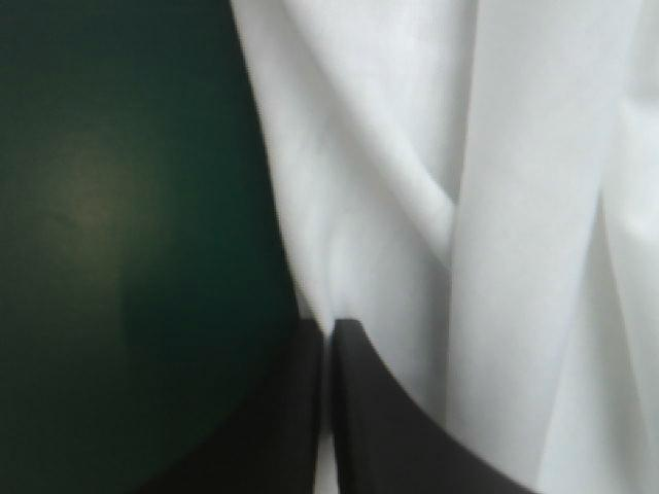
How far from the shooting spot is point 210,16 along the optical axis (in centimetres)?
10.5

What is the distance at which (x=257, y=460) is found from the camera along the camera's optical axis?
6.5 cm

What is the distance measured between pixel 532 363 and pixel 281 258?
62mm

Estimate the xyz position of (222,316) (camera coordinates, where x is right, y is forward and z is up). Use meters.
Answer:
(-0.024, 0.119, -0.022)

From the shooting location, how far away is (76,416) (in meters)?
0.124

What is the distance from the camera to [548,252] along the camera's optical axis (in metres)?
0.113

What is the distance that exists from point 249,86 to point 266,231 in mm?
32

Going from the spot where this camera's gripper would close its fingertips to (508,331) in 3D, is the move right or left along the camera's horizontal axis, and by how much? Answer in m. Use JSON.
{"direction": "right", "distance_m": 0.040}

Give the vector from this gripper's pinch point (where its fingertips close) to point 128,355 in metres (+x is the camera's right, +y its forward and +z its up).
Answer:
(-0.048, 0.001, 0.000)

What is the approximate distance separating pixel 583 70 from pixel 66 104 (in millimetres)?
108

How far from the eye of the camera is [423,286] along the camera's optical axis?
0.389 feet

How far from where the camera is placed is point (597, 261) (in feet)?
0.390

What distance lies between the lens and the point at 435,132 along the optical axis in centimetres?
11.2

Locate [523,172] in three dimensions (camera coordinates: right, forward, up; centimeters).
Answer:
(4.2, 10.9, 1.1)

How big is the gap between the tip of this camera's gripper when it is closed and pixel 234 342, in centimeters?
2.3

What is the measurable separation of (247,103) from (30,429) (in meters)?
0.095

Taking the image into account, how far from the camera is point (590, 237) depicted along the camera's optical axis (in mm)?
117

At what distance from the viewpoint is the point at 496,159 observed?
109mm

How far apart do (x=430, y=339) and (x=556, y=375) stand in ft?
0.096

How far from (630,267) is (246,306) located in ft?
0.287

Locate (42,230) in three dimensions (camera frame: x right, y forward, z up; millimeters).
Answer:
(-63, 114, -2)

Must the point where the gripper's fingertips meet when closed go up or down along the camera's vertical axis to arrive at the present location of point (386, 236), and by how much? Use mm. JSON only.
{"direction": "up", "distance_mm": 28}
